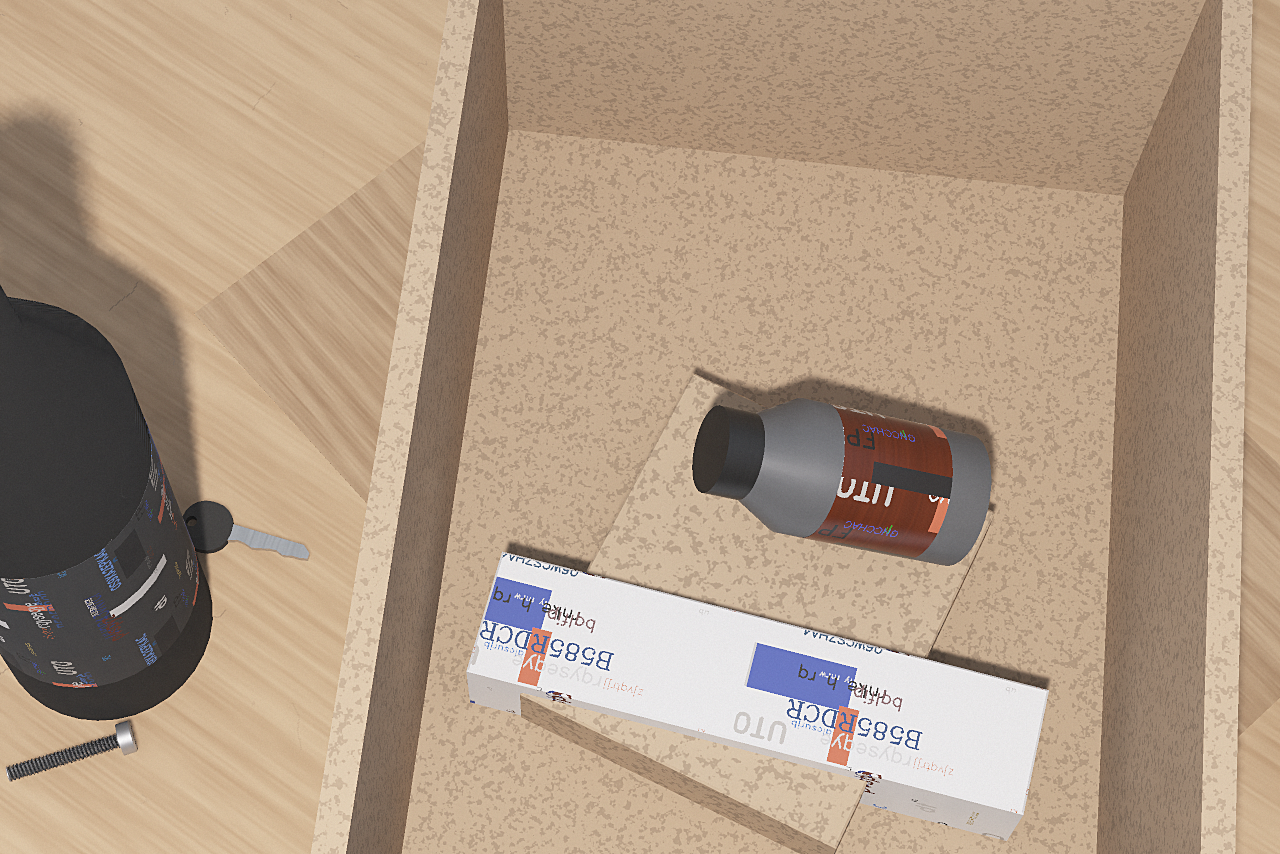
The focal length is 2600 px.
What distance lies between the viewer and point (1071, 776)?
36.12 inches

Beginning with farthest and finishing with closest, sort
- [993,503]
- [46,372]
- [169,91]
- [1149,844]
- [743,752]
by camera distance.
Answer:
[169,91] → [993,503] → [743,752] → [1149,844] → [46,372]

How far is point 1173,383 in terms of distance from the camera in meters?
0.86

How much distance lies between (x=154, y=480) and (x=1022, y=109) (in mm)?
355

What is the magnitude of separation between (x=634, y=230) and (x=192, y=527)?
203 mm

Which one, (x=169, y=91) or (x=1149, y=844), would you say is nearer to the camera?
(x=1149, y=844)

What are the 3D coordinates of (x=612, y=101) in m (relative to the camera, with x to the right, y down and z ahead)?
(-0.010, -0.123, 0.984)

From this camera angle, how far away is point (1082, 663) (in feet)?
3.06

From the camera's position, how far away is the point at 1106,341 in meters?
0.98

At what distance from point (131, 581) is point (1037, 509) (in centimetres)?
33.6

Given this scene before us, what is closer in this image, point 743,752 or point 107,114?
point 743,752

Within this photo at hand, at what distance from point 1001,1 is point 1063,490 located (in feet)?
0.61

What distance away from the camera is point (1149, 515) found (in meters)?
0.88

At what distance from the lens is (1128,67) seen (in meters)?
0.92

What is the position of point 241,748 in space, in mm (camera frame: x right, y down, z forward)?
(-141, 113, 917)

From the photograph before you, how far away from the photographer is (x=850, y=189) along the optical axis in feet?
3.30

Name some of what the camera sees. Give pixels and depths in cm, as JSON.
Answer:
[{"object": "bottle", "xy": [849, 477], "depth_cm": 86.2}, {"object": "key", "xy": [225, 531], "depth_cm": 94.5}]

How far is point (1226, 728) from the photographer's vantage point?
0.75m
